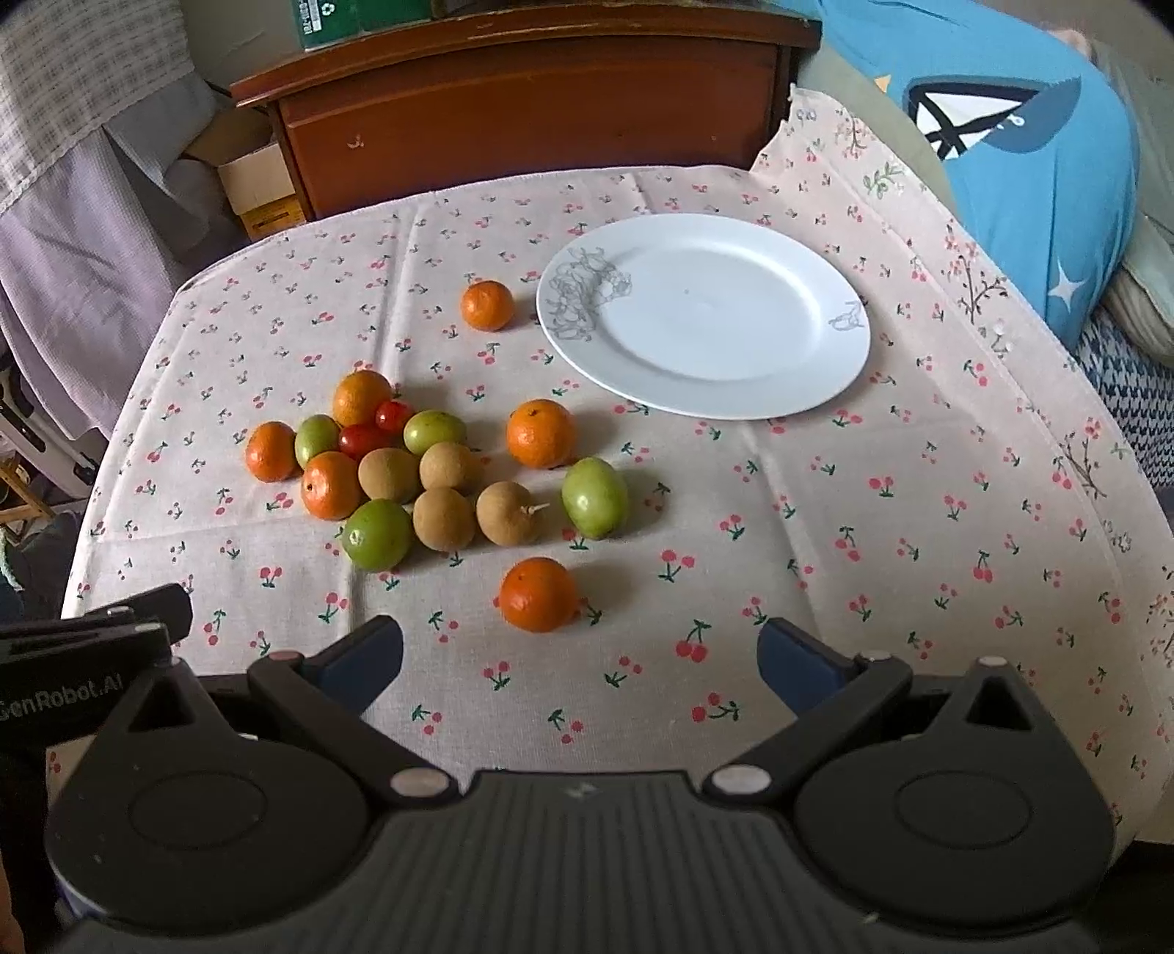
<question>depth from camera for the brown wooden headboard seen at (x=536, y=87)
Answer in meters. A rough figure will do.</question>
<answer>0.35 meters</answer>
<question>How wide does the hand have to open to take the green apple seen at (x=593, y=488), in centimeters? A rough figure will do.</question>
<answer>3 centimeters</answer>
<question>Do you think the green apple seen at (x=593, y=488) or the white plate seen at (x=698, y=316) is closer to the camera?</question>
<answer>The green apple</answer>
